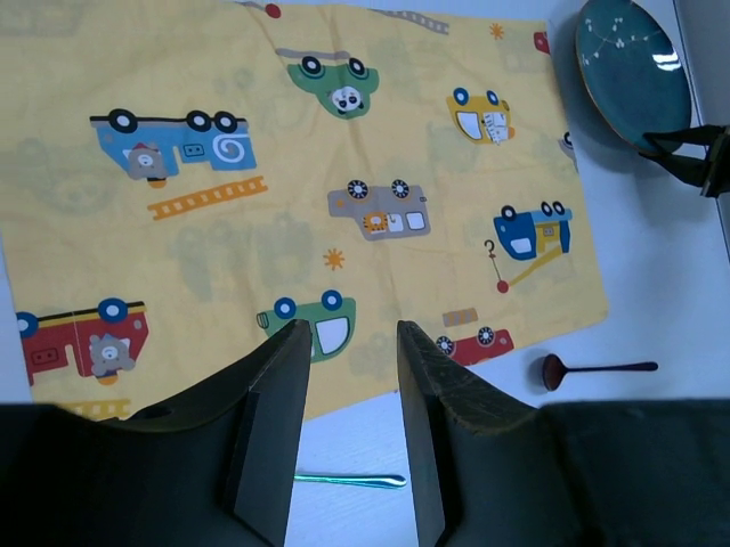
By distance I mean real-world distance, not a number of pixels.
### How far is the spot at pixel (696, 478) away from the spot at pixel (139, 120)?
15.4 inches.

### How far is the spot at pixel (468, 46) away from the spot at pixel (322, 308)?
13.0 inches.

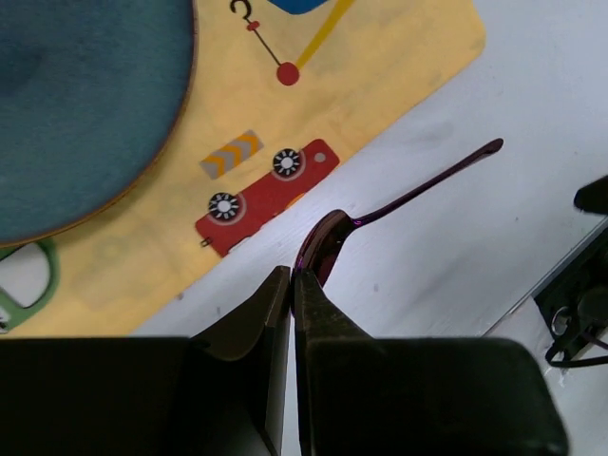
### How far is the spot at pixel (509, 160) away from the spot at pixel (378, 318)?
6.9 inches.

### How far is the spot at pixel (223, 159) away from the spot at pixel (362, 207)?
4.1 inches.

